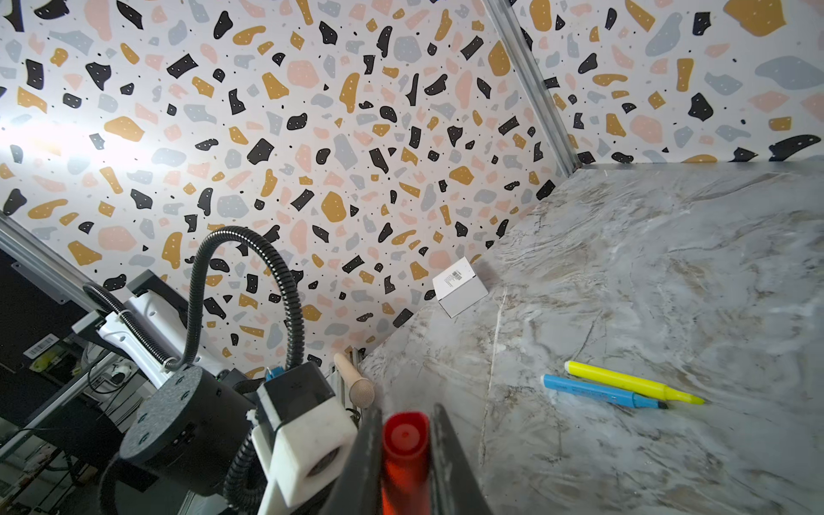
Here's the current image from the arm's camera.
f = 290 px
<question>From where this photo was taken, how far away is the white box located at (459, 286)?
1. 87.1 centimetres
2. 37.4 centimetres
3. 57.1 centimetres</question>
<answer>3. 57.1 centimetres</answer>
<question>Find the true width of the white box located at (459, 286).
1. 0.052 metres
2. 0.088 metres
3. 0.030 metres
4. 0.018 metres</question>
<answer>2. 0.088 metres</answer>
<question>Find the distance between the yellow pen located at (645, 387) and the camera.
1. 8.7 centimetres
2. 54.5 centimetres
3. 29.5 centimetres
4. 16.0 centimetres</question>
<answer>3. 29.5 centimetres</answer>
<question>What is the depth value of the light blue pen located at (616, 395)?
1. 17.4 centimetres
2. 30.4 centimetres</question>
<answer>2. 30.4 centimetres</answer>
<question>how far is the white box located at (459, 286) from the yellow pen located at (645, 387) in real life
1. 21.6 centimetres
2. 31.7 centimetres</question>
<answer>2. 31.7 centimetres</answer>
